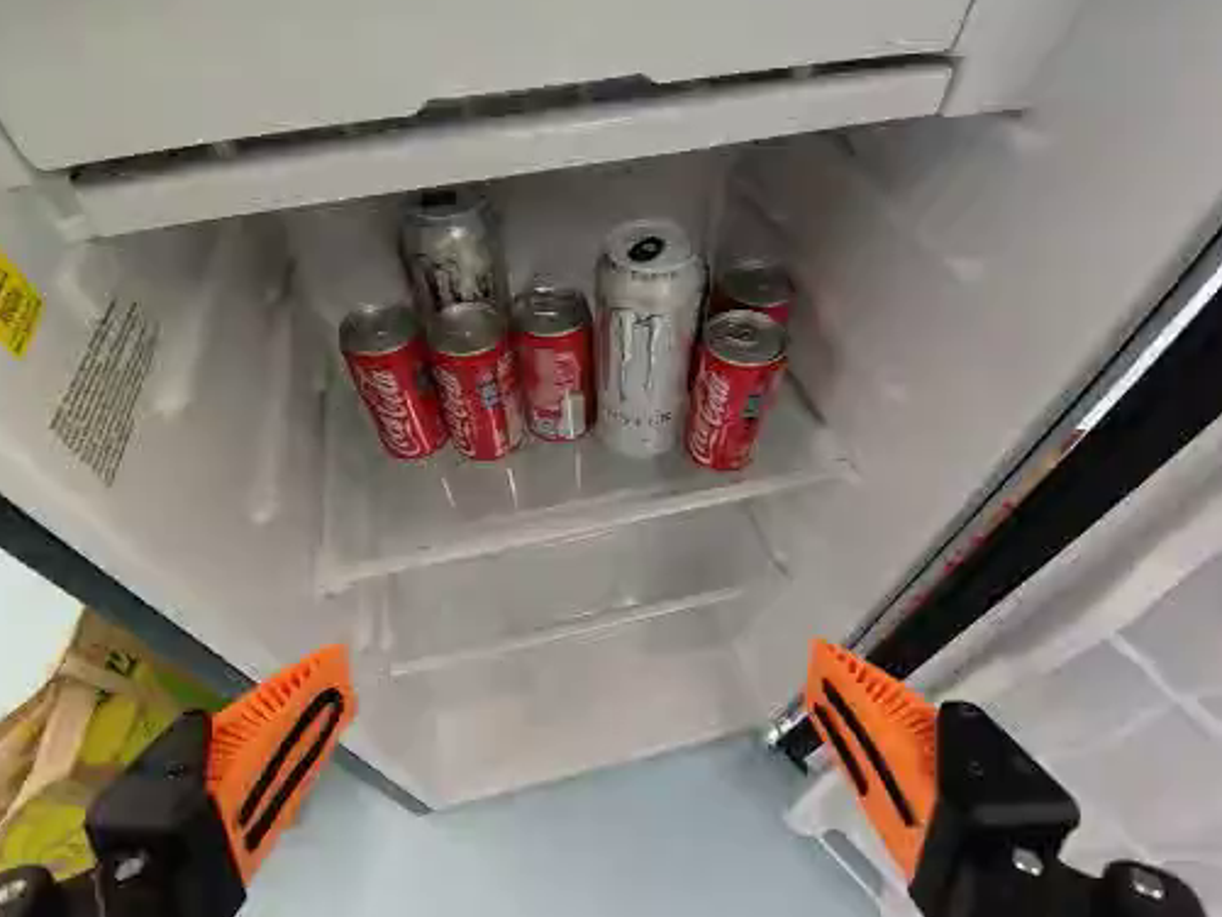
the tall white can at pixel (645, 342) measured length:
156 millimetres.
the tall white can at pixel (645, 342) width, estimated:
62 millimetres.
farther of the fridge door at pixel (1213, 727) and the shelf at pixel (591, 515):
The shelf.
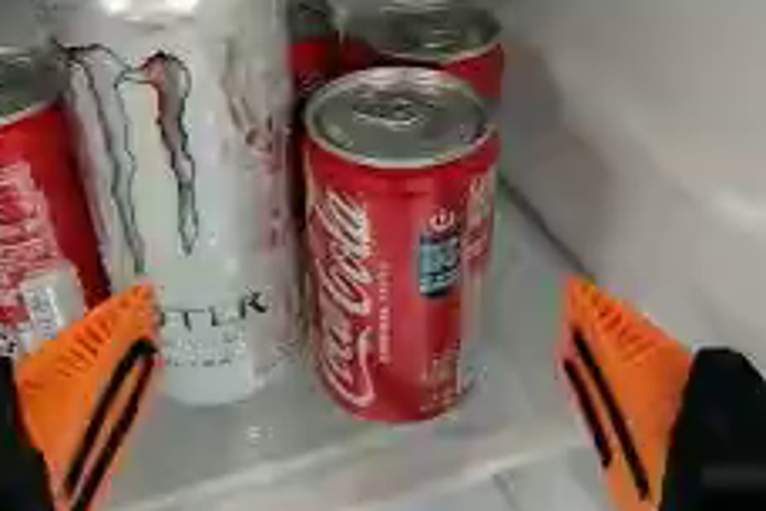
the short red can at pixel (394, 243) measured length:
113 millimetres.
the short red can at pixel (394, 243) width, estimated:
53 millimetres.
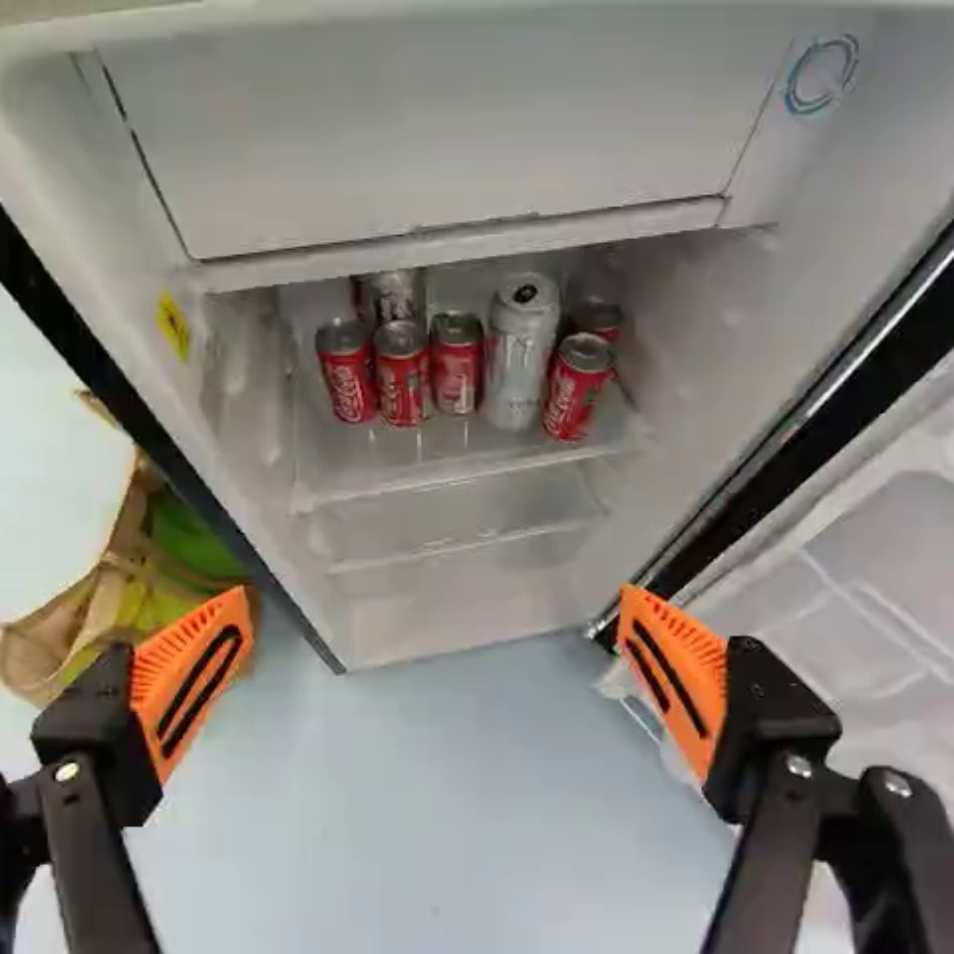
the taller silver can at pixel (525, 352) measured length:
158 millimetres.
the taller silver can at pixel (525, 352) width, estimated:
62 millimetres.
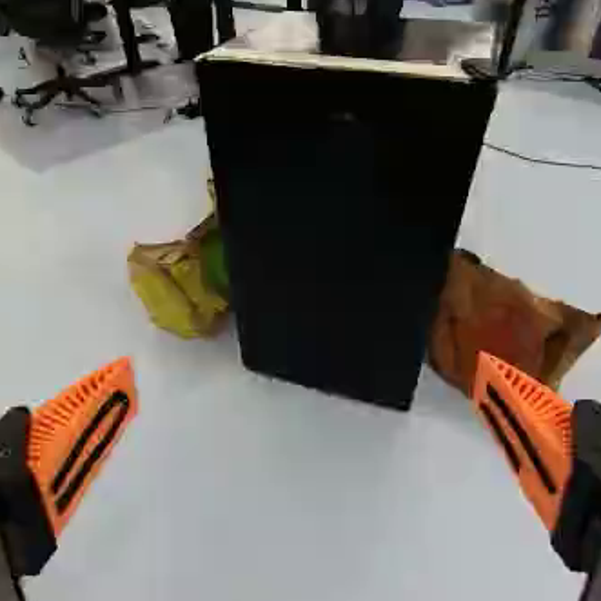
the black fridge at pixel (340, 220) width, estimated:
457 millimetres.
